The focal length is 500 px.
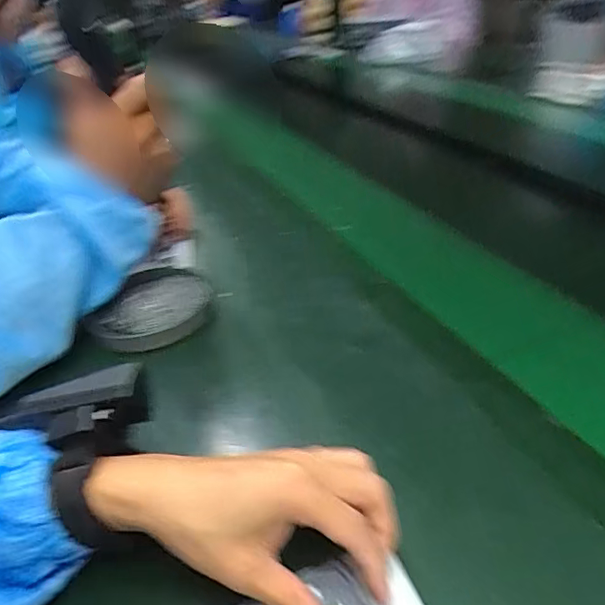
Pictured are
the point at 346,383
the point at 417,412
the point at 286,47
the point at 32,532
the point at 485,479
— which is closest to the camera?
the point at 32,532

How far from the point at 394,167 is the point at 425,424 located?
34.37 inches

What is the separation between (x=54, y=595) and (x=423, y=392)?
0.26 meters

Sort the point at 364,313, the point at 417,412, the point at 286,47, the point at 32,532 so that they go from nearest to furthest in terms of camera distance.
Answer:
the point at 32,532 → the point at 417,412 → the point at 364,313 → the point at 286,47

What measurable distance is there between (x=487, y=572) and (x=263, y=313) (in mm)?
284

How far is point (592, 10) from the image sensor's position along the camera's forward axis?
7.152ft

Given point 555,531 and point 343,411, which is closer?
point 555,531

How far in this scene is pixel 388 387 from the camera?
1.243ft

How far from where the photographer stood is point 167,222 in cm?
62.3

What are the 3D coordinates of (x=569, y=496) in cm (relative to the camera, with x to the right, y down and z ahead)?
(15.5, 11.3, 29.4)

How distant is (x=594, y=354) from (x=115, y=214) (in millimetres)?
415

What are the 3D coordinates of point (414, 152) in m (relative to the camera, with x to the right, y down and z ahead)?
(0.235, -0.315, 1.056)

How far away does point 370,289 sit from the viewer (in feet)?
1.57

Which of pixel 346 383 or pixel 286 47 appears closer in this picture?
pixel 346 383

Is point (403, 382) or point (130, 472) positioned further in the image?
point (403, 382)

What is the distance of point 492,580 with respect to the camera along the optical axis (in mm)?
270

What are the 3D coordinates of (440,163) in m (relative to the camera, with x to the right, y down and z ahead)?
(0.295, -0.297, 1.080)

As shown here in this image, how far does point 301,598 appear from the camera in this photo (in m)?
0.24

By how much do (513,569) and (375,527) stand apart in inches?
3.12

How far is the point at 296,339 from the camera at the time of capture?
45.8 cm

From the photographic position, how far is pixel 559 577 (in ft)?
0.87

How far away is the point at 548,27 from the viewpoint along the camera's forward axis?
239.1cm

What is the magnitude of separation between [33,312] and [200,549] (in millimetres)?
251
